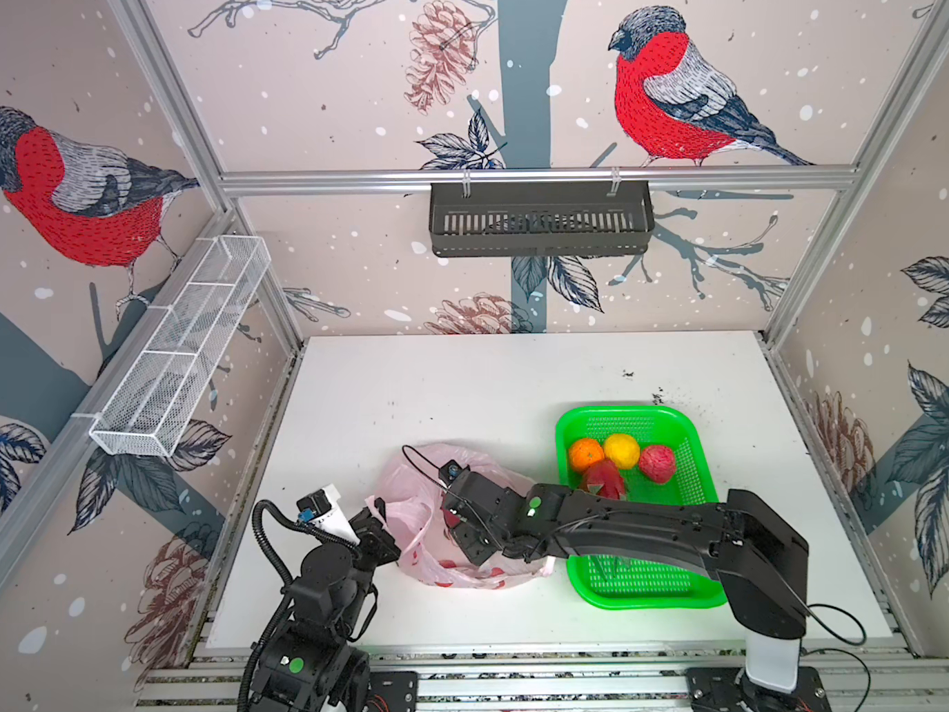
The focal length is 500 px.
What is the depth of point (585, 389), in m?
1.156
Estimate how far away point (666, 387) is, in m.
1.151
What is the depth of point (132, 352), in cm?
72.4
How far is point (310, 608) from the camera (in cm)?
56.7
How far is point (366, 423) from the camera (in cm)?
109.8
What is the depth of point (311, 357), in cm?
124.7
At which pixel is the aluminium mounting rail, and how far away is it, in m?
(167, 695), 0.766 m
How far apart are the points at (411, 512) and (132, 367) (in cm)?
44.9
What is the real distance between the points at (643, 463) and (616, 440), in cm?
6.6
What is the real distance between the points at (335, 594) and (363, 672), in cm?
16.4
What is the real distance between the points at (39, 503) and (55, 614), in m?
0.180
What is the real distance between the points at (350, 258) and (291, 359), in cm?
33.7
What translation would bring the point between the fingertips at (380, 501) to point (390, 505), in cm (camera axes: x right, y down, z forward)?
1.4, 0.8, 0.5
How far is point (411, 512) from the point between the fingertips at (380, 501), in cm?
5.2
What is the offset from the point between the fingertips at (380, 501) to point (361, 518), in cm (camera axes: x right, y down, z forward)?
-0.8, 0.7, -7.7
